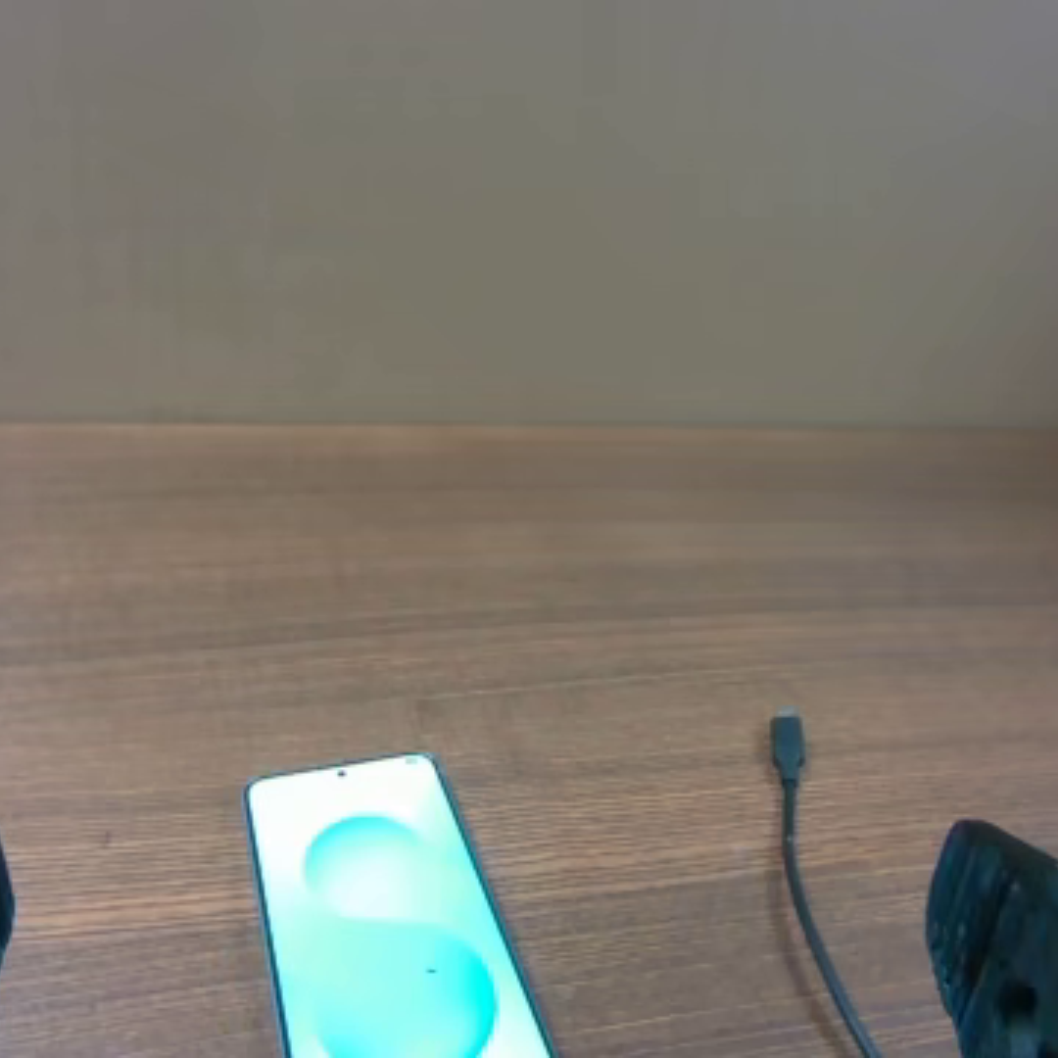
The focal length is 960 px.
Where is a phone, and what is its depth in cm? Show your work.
Position in the image: (360, 921)
Edges: (269, 938), (492, 902)
Apparent size = sqrt((492 - 269)^2 + (938 - 902)^2) = 226 px
Real size ≈ 6.7 cm
Depth = focal length * real size / apparent size = 960 * 6.7 / 226 = 28.5 cm
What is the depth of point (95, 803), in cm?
32.6
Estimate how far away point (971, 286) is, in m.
0.673
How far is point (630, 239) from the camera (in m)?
0.603
